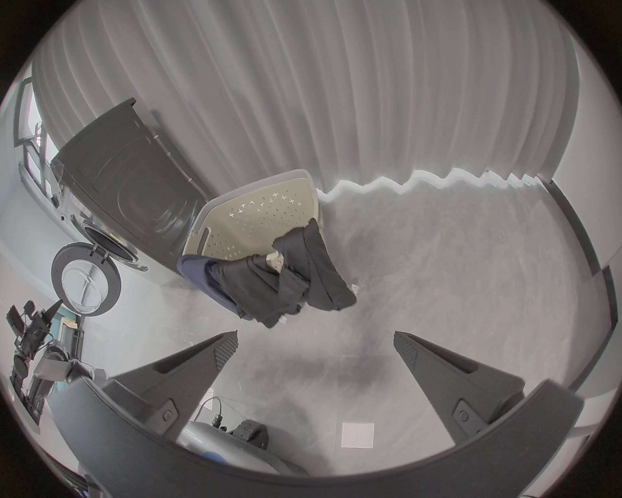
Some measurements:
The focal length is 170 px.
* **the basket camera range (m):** 0.564
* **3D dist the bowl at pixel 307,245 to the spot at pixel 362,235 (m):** No bowl visible
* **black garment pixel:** 291,275
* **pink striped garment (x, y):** Pink striped garment not visible
